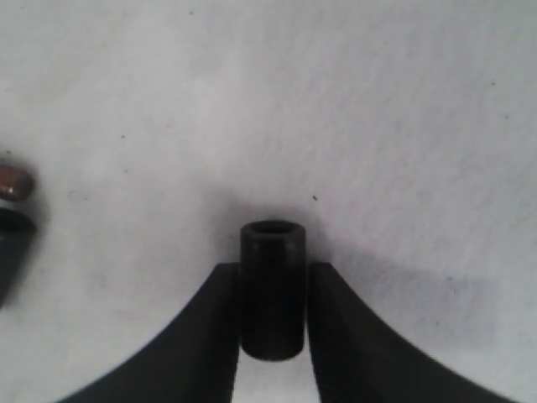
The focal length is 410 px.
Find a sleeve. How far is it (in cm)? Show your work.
Position in the image: (272, 295)
Endpoints: (273, 220), (273, 361)
Size in the image = 361 − 220 = 141 px
True size ≈ 3.6 cm
Depth = focal length × true size / size in the image = 410 × 3.6 / 141 = 10.5 cm
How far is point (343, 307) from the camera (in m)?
0.089
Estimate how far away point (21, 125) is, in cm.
12.1
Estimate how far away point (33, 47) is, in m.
0.118
